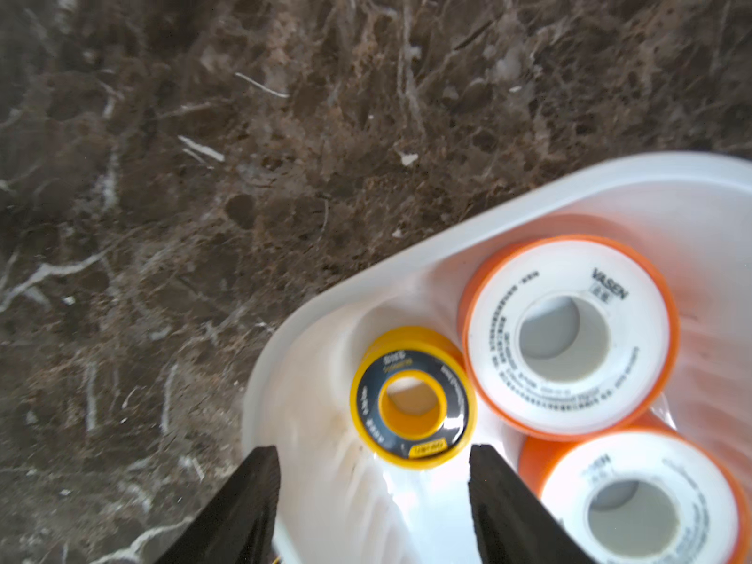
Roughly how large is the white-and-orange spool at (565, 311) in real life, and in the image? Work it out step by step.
Real size ≈ 7.1 cm
Endpoints: (552, 238), (588, 436)
Size in the image = √((588 − 552)² + (436 − 238)²) = 201 px
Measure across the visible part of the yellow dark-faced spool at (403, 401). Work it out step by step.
Real size ≈ 5.2 cm
Endpoints: (353, 418), (468, 380)
Size in the image = √((468 − 353)² + (418 − 380)²) = 121 px
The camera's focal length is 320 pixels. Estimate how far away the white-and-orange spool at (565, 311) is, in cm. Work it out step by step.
Depth = focal length × real size ÷ size in the image = 320 × 7.1 ÷ 201 = 11.3 cm
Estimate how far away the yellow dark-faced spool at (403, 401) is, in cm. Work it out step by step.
Depth = focal length × real size ÷ size in the image = 320 × 5.2 ÷ 121 = 13.8 cm
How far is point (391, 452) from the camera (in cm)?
13.9
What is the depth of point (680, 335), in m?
0.12
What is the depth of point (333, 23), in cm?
14.1
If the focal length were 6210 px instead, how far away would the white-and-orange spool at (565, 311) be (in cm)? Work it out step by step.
Depth = focal length × real size ÷ size in the image = 6210 × 7.1 ÷ 201 = 219.4 cm
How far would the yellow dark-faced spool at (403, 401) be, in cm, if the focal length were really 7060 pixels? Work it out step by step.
Depth = focal length × real size ÷ size in the image = 7060 × 5.2 ÷ 121 = 303.4 cm
